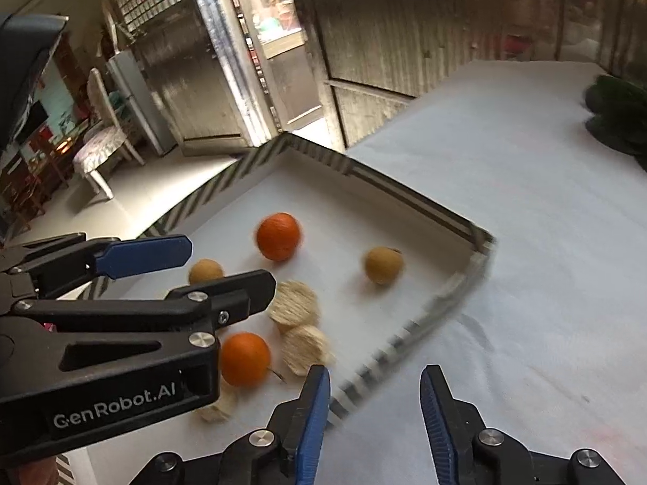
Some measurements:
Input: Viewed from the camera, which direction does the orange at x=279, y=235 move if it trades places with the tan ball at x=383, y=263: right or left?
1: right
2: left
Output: 1
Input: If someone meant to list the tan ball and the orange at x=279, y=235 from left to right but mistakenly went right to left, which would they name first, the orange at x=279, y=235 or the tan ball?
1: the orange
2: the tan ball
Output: 2
